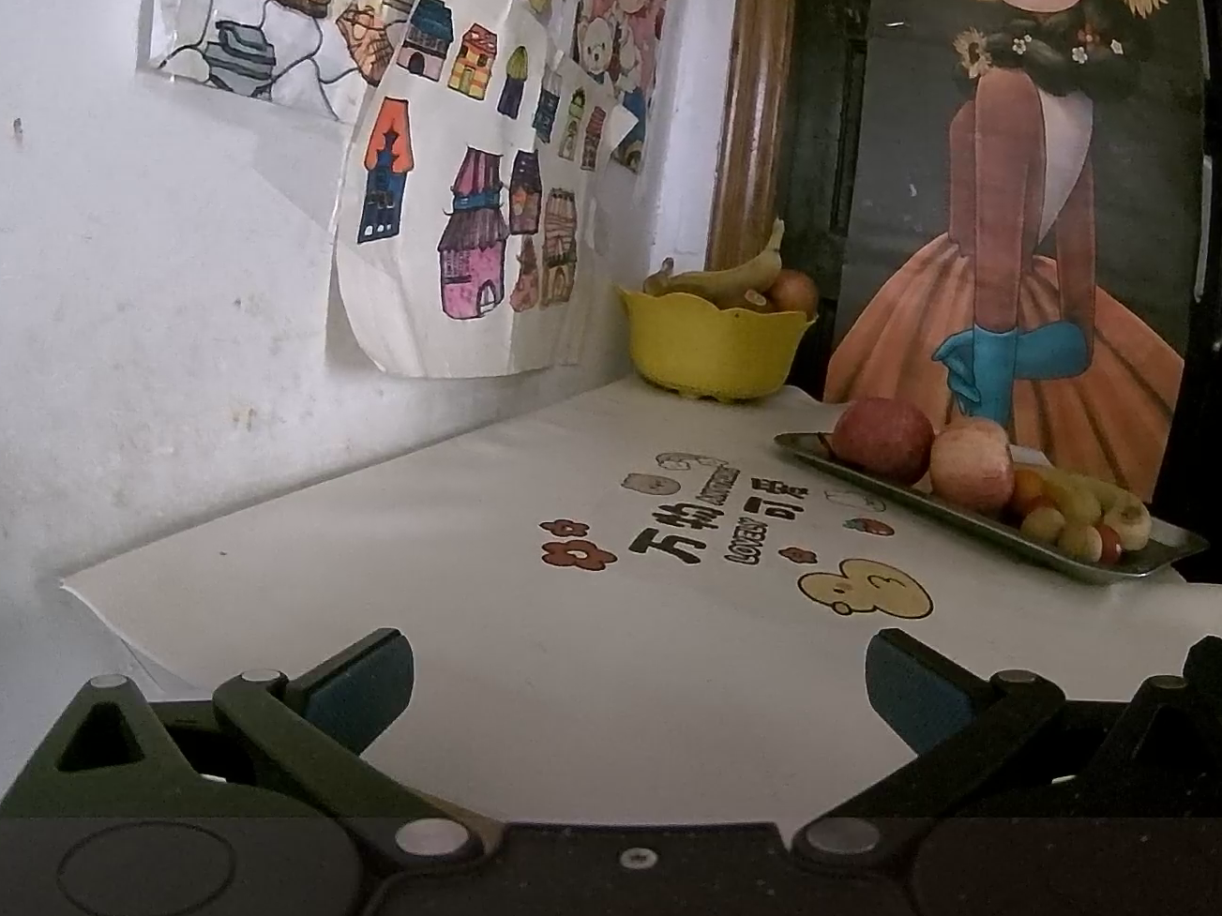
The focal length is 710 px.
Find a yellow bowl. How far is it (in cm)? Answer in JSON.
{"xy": [690, 346], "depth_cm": 68.6}
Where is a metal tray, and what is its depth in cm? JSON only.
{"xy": [810, 448], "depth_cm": 51.5}
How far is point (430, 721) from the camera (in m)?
0.17
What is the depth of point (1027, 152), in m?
0.89
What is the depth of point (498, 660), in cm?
20.5
